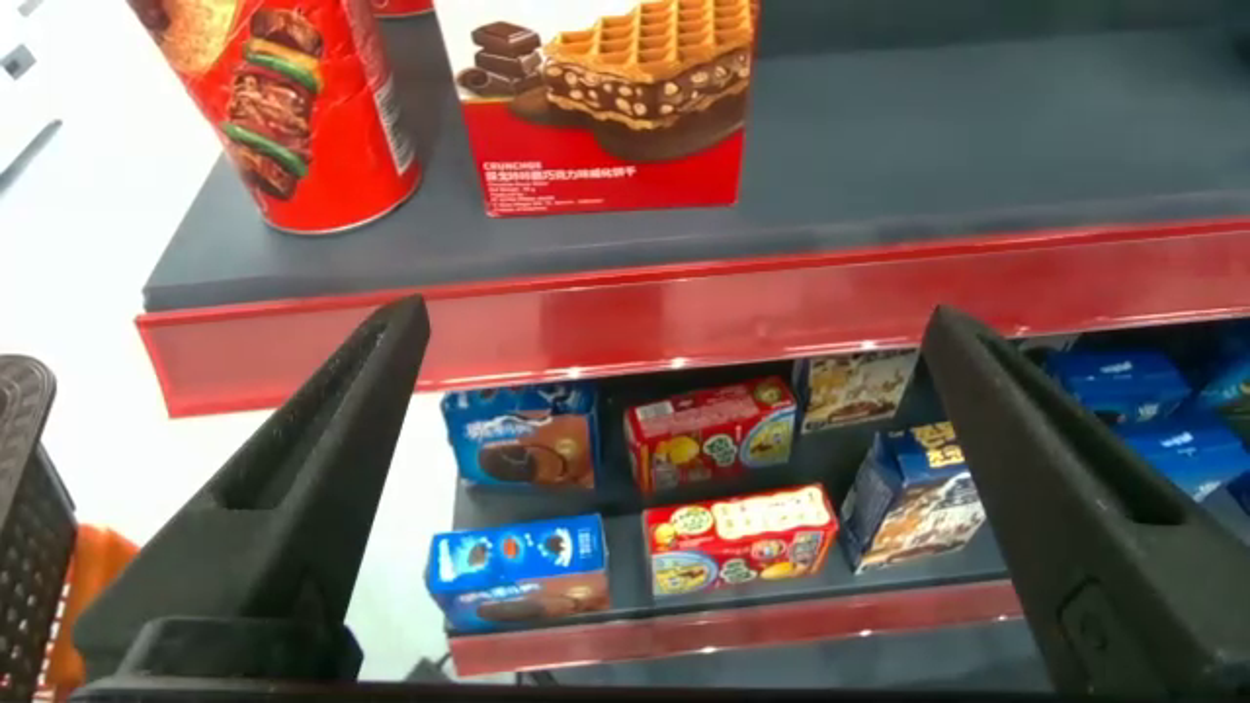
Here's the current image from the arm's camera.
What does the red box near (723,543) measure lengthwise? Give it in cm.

14.3 centimetres

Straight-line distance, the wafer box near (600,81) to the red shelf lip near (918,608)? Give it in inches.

20.3 inches

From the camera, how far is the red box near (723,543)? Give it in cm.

48.2 centimetres

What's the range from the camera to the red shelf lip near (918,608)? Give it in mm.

537 millimetres

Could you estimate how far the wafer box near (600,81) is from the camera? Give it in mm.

201 millimetres

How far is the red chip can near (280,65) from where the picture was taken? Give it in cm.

19.8 centimetres

